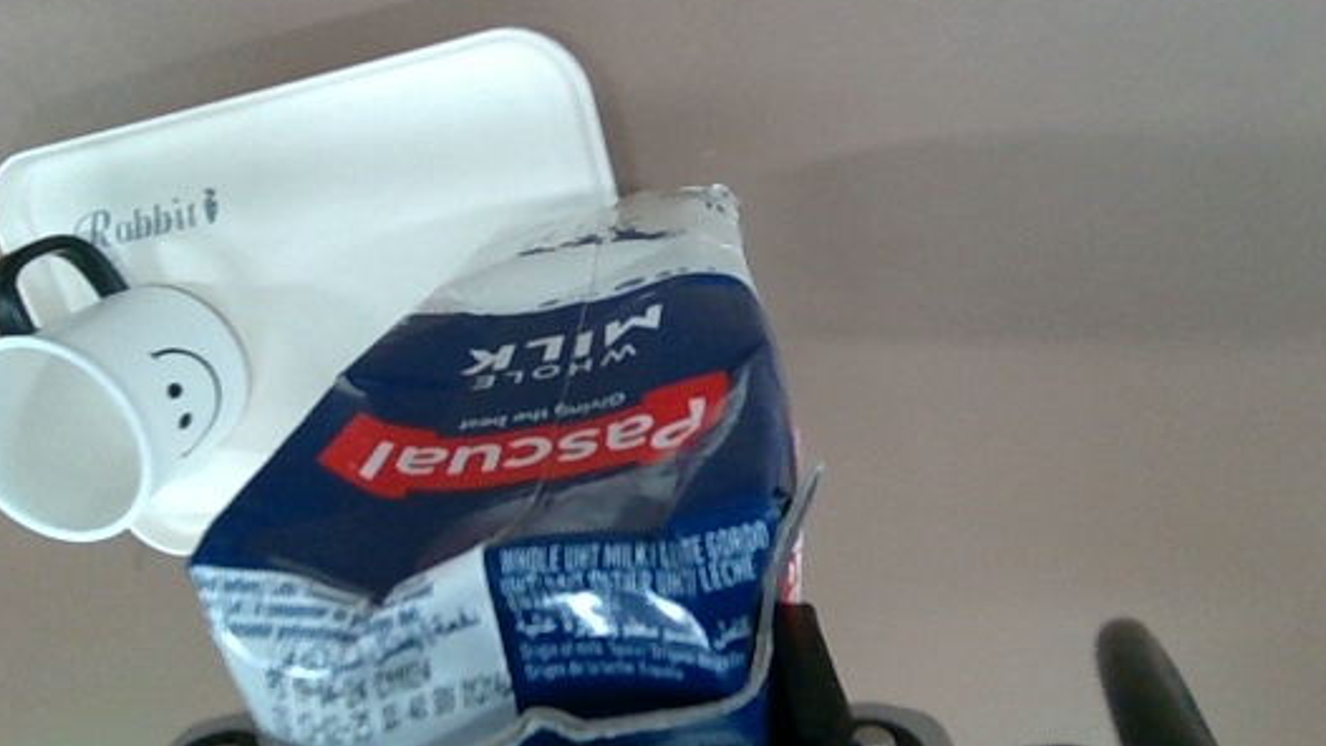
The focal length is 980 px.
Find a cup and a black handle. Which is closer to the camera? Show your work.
Cup: pixel (76, 412), depth ≈ 44.8 cm
Black handle: pixel (11, 316), depth ≈ 40.3 cm
Comparison: 40.3 < 44.8
Closer: black handle
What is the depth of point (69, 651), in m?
0.565
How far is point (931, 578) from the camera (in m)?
0.451
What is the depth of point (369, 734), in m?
0.102
